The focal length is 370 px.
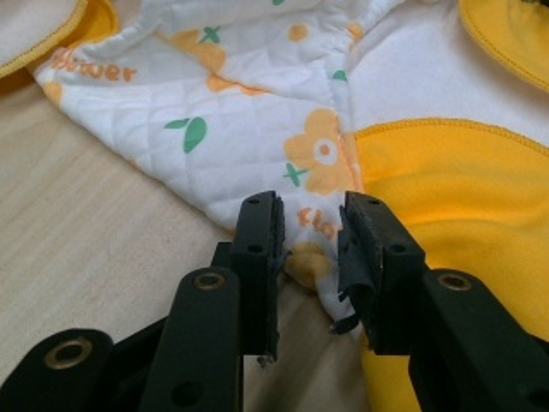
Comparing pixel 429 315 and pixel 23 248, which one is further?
pixel 23 248

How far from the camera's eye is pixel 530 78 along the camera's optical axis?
0.134 m

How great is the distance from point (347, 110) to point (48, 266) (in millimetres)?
102

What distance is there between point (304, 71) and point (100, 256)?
8.9 cm

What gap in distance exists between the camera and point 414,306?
7.5cm

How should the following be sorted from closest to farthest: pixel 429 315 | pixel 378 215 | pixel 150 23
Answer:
1. pixel 429 315
2. pixel 378 215
3. pixel 150 23

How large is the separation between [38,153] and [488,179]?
0.141m

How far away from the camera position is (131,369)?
0.209ft

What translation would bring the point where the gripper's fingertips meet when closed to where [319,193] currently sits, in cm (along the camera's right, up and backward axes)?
(0.1, 1.1, 1.3)

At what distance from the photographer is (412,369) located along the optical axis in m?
0.074

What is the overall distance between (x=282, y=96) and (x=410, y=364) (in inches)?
3.38

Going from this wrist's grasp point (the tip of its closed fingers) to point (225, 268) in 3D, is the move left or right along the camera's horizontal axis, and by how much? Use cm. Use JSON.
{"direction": "left", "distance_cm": 2.1}

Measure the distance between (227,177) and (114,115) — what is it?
0.176 ft

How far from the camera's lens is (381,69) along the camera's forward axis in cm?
14.3

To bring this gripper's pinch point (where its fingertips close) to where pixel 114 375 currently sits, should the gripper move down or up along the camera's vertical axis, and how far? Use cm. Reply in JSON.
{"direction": "down", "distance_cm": 2.0}

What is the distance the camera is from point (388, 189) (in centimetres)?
10.3

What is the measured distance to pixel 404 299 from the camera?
0.074m

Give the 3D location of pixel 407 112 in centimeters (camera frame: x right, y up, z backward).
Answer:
(4.9, 3.4, -13.5)

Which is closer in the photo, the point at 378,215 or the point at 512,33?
the point at 378,215

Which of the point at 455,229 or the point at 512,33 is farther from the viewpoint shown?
the point at 512,33

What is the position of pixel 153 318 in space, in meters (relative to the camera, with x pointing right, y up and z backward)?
(-0.034, -0.032, -0.105)

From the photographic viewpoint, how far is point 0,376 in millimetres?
98

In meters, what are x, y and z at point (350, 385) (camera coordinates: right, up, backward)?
(0.021, -0.048, -0.100)

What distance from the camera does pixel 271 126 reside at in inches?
4.90

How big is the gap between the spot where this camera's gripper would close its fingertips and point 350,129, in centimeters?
3.3

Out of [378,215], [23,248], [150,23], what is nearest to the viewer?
[378,215]

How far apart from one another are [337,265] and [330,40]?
3.61 inches
